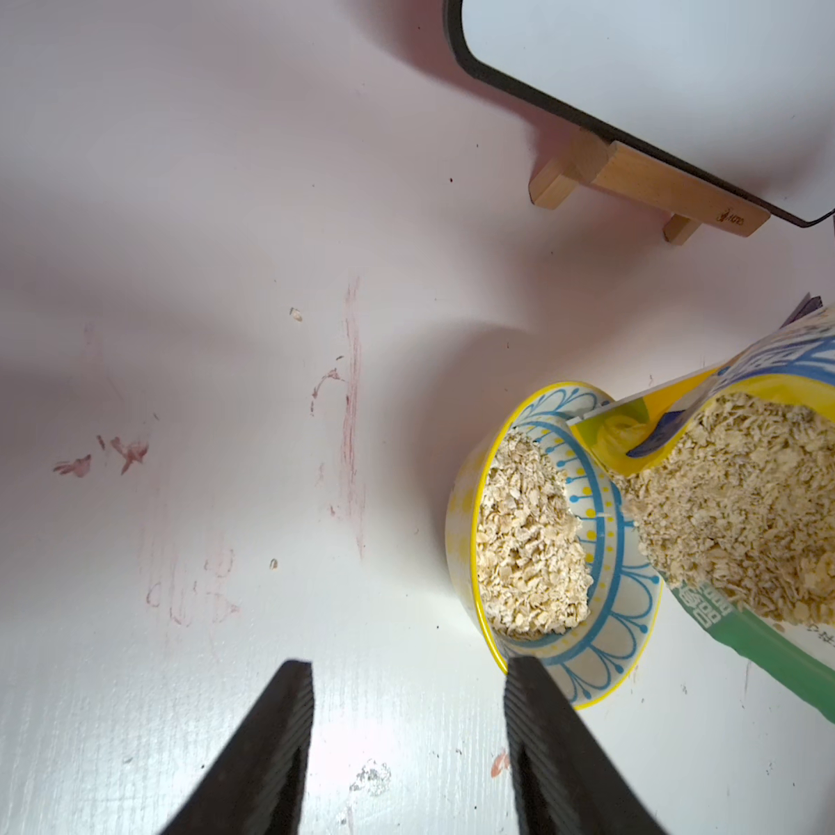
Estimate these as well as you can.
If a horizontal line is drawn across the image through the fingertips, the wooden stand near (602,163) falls above it.
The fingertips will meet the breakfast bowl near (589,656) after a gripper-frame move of 7.4 cm to the right, 8.4 cm down and 6.9 cm forward.
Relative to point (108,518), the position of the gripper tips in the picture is lower.
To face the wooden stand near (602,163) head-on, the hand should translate 9.5 cm to the right and 8.7 cm up.
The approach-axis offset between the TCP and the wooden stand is 19.5 cm.
